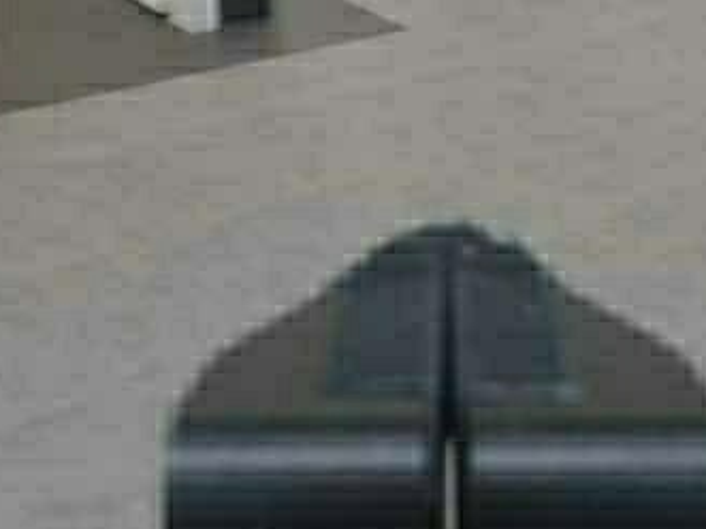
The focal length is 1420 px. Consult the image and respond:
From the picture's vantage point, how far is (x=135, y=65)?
3527 millimetres

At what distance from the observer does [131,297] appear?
8.325 ft

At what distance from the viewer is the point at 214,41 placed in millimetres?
3695

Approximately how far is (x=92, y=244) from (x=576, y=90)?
132.1 cm

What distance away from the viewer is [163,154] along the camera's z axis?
121.09 inches

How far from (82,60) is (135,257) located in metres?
1.039

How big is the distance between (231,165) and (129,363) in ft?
2.560

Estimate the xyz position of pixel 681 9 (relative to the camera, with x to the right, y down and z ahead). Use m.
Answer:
(0.946, -0.738, 4.006)

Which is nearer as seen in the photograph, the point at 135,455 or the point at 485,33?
the point at 135,455

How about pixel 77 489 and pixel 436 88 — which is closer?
pixel 77 489

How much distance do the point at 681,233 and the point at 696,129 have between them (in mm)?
555

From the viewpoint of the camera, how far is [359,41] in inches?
146.38

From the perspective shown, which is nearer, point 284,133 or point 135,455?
point 135,455

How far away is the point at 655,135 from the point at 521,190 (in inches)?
17.98

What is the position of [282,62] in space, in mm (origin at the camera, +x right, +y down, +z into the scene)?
(-177, -509, 3567)

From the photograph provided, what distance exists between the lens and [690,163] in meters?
3.052

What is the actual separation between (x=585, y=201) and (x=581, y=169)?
0.550 ft

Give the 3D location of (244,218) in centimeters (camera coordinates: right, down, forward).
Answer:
(-21.3, -9.1, 280.8)

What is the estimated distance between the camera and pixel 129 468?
6.898 feet

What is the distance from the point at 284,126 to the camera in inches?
126.54

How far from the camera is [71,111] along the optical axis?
3.264 metres
